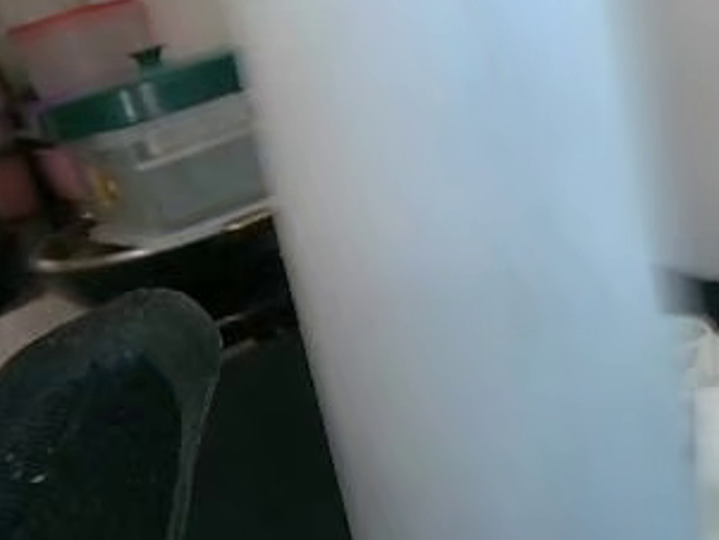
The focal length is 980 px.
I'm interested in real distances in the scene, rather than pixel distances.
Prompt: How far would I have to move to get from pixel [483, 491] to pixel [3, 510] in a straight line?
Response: 4 cm

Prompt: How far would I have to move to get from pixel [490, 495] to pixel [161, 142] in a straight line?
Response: 95 cm

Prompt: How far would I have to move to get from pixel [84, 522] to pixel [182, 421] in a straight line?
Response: 2 cm

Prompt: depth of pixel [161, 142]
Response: 100 cm

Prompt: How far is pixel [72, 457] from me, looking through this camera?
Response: 7 cm

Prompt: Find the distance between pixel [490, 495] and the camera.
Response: 9 cm

